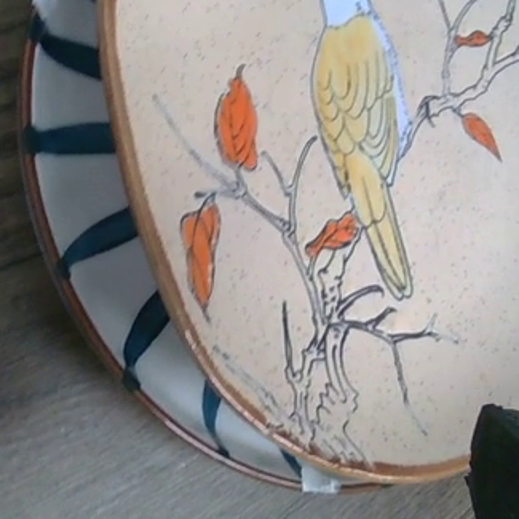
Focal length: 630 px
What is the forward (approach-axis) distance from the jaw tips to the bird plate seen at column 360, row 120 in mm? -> 116 millimetres
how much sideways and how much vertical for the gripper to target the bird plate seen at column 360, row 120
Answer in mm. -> right: 50 millimetres, up: 19 millimetres
